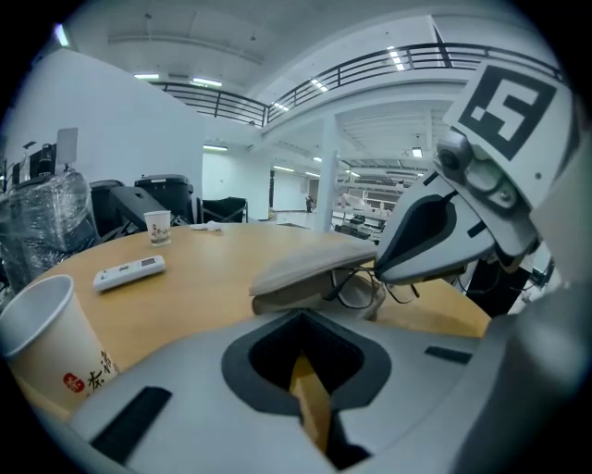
Input: what depth is the surface at (240, 228) at
Output: approximately 54 cm
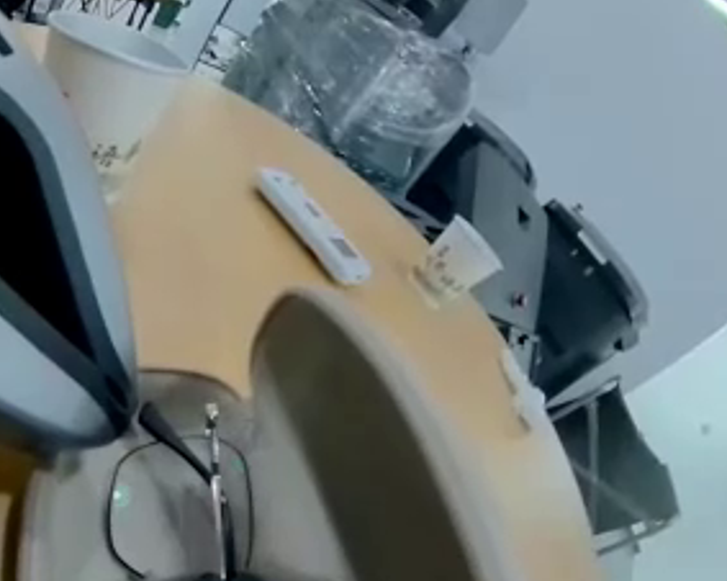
Input: what depth is the surface at (432, 379) at
Output: approximately 35 cm
